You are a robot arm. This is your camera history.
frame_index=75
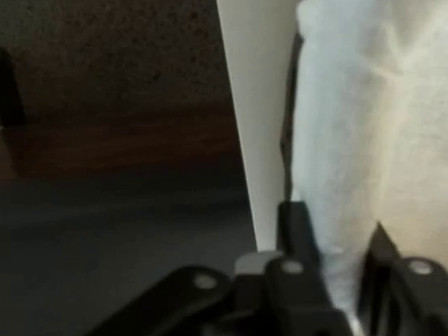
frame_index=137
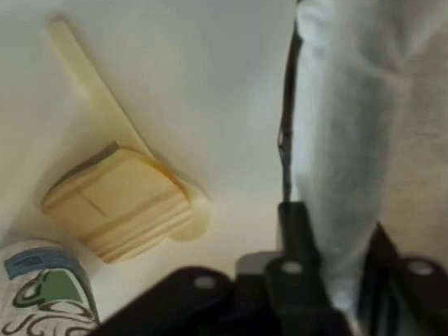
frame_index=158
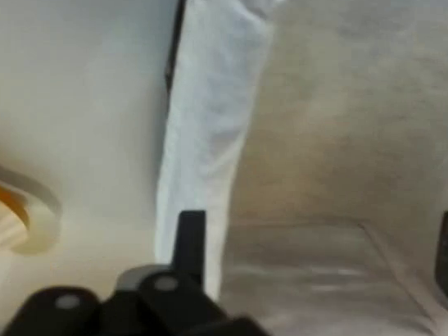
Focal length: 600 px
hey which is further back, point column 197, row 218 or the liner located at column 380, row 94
The liner located at column 380, row 94 is further away.
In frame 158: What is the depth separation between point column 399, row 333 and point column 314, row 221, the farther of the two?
By about 0.047 meters.
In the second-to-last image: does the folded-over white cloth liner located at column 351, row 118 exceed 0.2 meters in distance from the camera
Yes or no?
no
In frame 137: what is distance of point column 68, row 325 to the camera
Looks like 0.282 meters.
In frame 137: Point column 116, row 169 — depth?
Depth: 0.309 meters.
